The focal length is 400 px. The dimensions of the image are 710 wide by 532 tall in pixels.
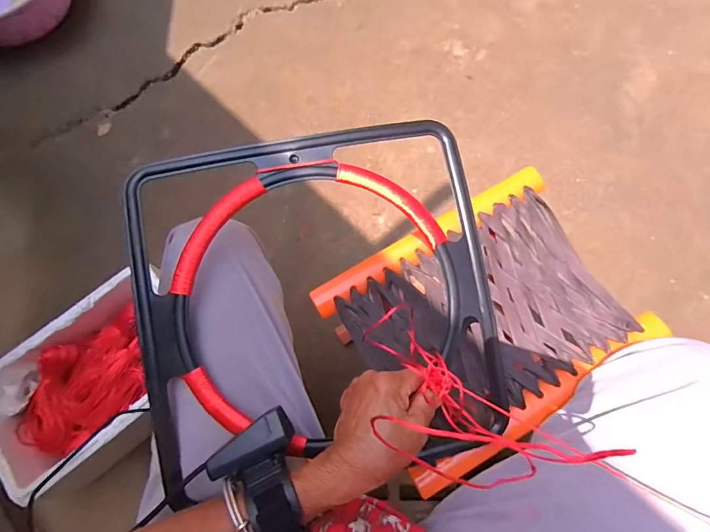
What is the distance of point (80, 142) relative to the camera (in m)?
0.977

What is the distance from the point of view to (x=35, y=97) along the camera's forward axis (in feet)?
3.320

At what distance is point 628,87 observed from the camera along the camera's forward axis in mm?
918

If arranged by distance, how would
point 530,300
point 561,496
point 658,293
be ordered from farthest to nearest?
point 658,293
point 530,300
point 561,496

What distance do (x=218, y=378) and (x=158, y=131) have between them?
81.0 centimetres

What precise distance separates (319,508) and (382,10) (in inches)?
42.63

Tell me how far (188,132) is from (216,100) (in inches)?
3.98

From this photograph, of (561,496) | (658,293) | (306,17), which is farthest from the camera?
(306,17)

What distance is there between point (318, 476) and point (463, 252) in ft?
0.782

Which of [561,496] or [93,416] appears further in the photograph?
[93,416]

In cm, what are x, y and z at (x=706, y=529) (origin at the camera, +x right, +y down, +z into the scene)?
(28.6, 21.5, 32.7)

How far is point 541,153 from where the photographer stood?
0.875 m

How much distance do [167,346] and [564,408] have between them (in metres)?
0.393

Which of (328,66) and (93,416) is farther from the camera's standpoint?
(328,66)

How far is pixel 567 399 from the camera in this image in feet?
1.381

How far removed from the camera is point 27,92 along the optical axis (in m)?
1.008

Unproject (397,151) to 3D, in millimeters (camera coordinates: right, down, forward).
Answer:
(94, -251, 884)

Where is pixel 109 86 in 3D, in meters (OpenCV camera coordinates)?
(-0.666, -0.487, 1.088)

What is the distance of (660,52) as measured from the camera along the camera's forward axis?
3.120 feet

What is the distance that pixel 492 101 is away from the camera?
36.32 inches

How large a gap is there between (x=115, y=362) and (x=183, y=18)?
85.6 cm

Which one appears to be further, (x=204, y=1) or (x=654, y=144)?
(x=204, y=1)

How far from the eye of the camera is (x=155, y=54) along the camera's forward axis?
3.642 feet
